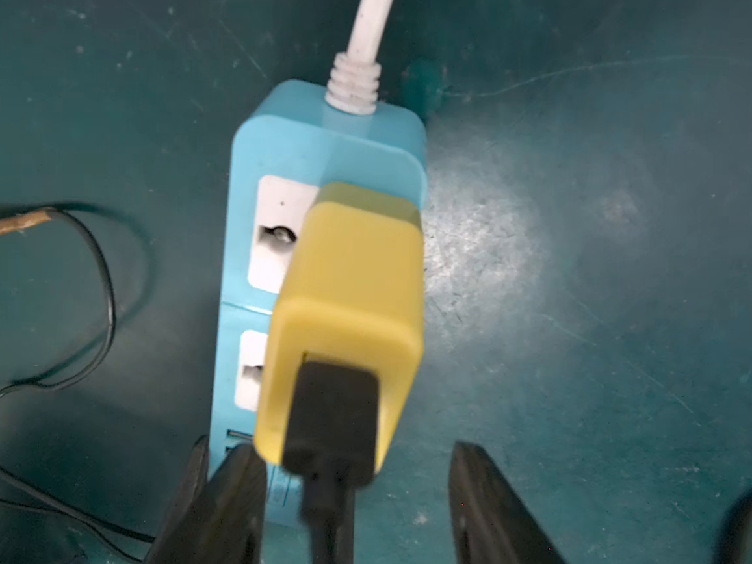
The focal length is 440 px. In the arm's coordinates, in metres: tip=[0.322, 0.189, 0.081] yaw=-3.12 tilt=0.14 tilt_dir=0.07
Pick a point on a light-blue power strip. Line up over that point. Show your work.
Light-blue power strip: at (305, 146)
Spot straight below the gripper: (372, 277)
Gap right in the picture ≈ -0.016 m
Gap up in the picture ≈ 0.056 m
Picture right, in the arm's axes = (cos(yaw), sin(yaw)) = (cos(-3.12), sin(-3.12)) = (-1.000, -0.022)
Picture up, in the arm's axes = (-sin(yaw), cos(yaw)) = (0.022, -1.000)
Move = gap right × picture right + gap up × picture up = -0.016 × (-1.000, -0.022) + 0.056 × (0.022, -1.000) = (0.017, -0.056) m
New position = tip + move = (0.322, 0.189) + (0.017, -0.056) = (0.339, 0.133) m
Distance to move = √(0.017² + (-0.056)²) = 0.059 m
Lined up before moving (within 0.02 m)? 0.059 ≥ 0.02, so no
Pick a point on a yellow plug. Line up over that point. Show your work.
Yellow plug: at (348, 314)
Spot straight below the gripper: (372, 277)
Gap right in the picture ≈ 0.000 m
Gap up in the picture ≈ 0.039 m (measured parallel to the ground, though from here the point appears below the landing spot)
Picture right, in the arm's axes = (cos(yaw), sin(yaw)) = (cos(-3.12), sin(-3.12)) = (-1.000, -0.022)
Picture up, in the arm's axes = (-sin(yaw), cos(yaw)) = (0.022, -1.000)
Move = gap right × picture right + gap up × picture up = 0.000 × (-1.000, -0.022) + 0.039 × (0.022, -1.000) = (0.001, -0.039) m
New position = tip + move = (0.322, 0.189) + (0.001, -0.039) = (0.323, 0.150) m
Distance to move = √(0.001² + (-0.039)²) = 0.039 m
Lined up before moving (within 0.02 m)? 0.039 ≥ 0.02, so no
